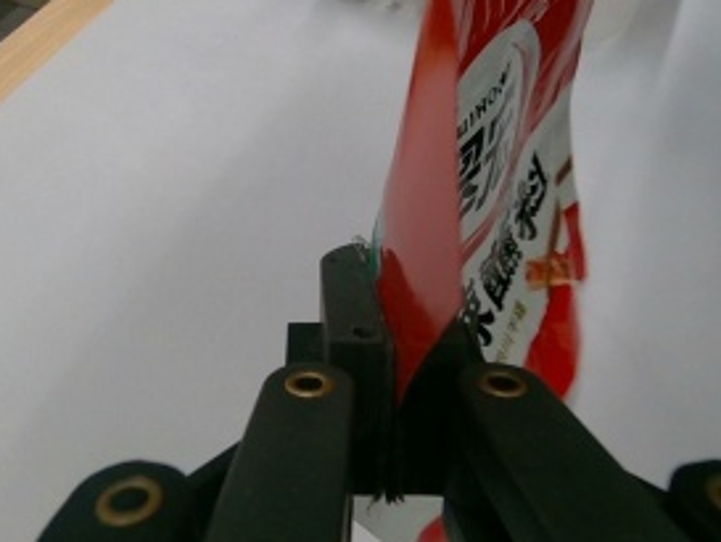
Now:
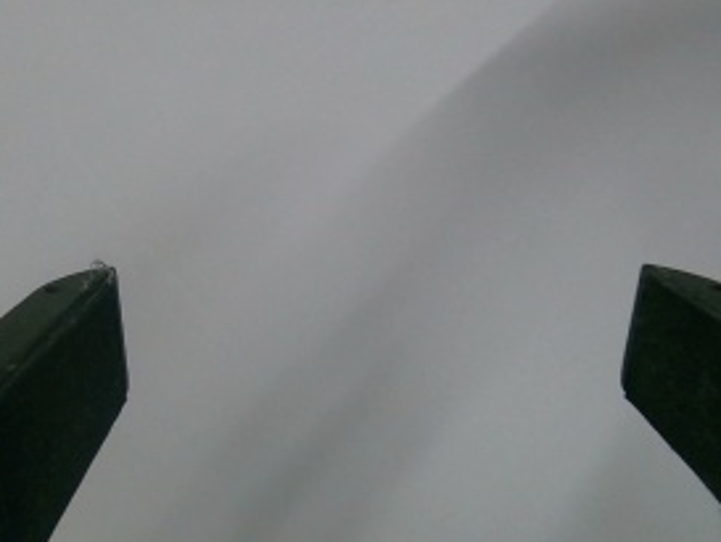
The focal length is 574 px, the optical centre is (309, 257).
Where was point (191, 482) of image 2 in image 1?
out of view
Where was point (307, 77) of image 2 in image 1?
[211, 328]
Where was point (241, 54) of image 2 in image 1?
[147, 316]
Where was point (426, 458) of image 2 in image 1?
out of view
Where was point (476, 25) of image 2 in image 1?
[341, 234]
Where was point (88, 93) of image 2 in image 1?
[18, 396]
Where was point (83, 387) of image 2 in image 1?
on the gripper
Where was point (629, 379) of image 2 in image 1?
on the gripper
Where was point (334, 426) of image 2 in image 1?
out of view
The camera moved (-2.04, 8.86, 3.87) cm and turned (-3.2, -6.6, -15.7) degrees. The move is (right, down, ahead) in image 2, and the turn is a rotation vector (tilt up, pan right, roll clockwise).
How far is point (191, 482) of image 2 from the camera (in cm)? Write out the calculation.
Match in image 1: out of view, so can't triangulate
Depth ≈ 16.4 cm
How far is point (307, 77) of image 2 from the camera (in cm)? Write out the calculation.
Match in image 1: (211, 328)
Lens distortion: small
With the camera's turn undone = (211, 328) rotated by (3.2, 6.6, 15.7) degrees = (267, 276)
Parallax in y = 276 - 77 = 199 px
Pixels from centre = 276 - 257 = 19 px
Depth = (focal length * move down - pixels from centre * move ahead) / parallax = (574 * 8.86 - 19 * 3.87) / 199 = (5085.64 - 73.53) / 199 = 5012.11 / 199 = 25.2 cm
